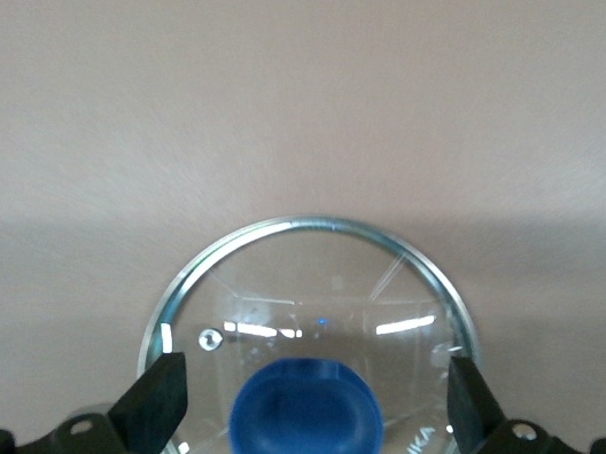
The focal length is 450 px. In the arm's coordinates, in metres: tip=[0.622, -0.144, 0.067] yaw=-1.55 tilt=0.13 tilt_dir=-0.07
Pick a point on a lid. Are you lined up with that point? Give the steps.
Lid: at (320, 288)
Going straight down, the gripper lands at: (320, 366)
Gap right in the picture ≈ -0.001 m
Gap up in the picture ≈ 0.027 m
Picture right, in the arm's axes = (cos(yaw), sin(yaw)) = (cos(-1.55), sin(-1.55)) = (0.021, -1.000)
Picture up, in the arm's axes = (-sin(yaw), cos(yaw)) = (1.000, 0.021)
Move = gap right * picture right + gap up * picture up = -0.001 * (0.021, -1.000) + 0.027 * (1.000, 0.021) = (0.027, 0.002) m
New position = tip + move = (0.622, -0.144) + (0.027, 0.002) = (0.649, -0.142) m
Length of the move = sqrt(0.027^2 + 0.002^2) = 0.027 m
Lined up (within 0.02 m)? 0.027 >= 0.02, so no
